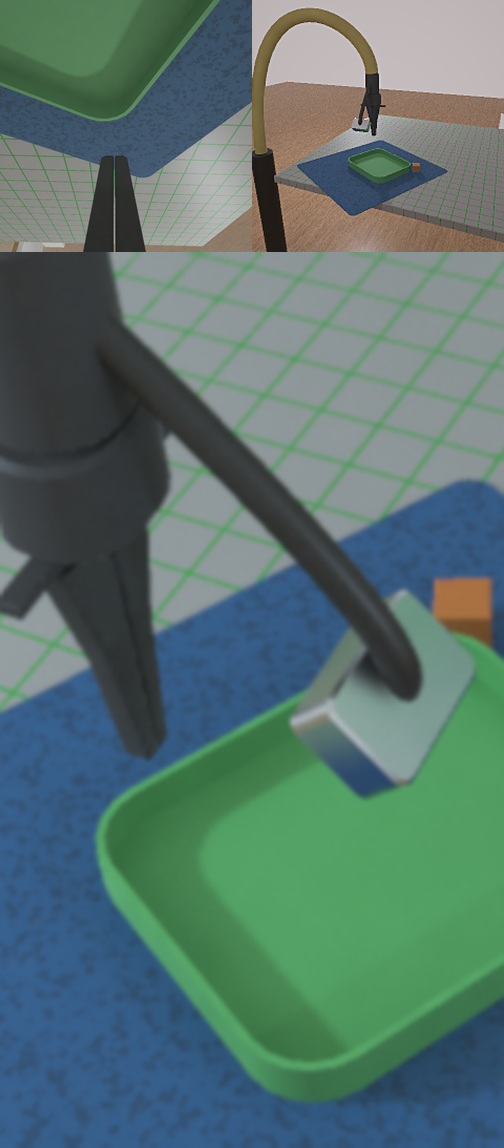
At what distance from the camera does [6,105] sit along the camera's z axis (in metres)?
0.207

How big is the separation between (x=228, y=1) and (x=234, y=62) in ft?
0.171

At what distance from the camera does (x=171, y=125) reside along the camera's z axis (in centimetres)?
23.4

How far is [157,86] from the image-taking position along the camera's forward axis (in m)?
0.195

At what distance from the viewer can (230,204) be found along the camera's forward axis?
39.7 cm

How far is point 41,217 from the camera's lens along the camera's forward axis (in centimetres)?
44.3

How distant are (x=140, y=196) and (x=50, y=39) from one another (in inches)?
11.89

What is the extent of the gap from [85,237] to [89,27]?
1.811ft

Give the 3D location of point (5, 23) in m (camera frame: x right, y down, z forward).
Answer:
(-0.090, -0.077, 0.147)

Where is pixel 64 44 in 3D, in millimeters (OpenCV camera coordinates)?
(-49, -65, 160)

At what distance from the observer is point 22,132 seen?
238mm

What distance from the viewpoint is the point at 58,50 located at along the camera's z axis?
16.3cm

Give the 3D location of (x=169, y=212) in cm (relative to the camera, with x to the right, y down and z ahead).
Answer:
(9.0, 18.1, 42.6)

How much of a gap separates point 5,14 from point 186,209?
424mm

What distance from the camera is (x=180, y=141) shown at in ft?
0.836

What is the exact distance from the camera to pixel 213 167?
0.303m

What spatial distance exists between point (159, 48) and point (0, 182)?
12.94 inches

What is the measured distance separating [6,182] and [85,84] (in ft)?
0.819
